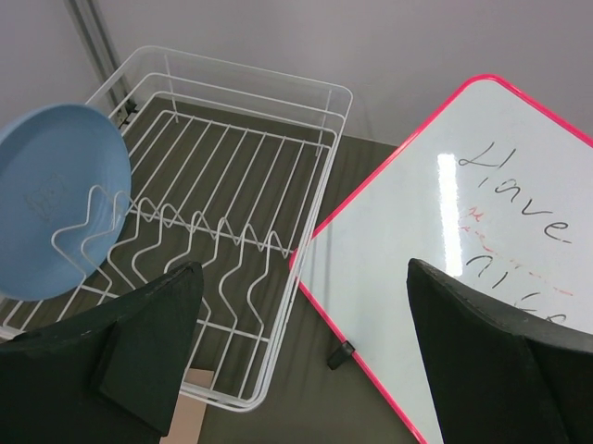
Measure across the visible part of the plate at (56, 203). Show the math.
Actual span ~ 19.4 cm
Opposite edges: (66, 104), (66, 291)
Span in the image = 291 - 104 = 187 px
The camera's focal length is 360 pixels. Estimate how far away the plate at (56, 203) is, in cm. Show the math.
Distance from the camera = focal length * actual span / span in the image = 360 * 19.4 / 187 = 37.3 cm
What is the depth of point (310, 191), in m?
0.513
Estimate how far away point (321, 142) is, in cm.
57.1
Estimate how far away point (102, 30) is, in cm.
52.8
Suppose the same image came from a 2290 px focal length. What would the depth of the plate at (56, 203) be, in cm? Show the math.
Distance from the camera = focal length * actual span / span in the image = 2290 * 19.4 / 187 = 237.6 cm
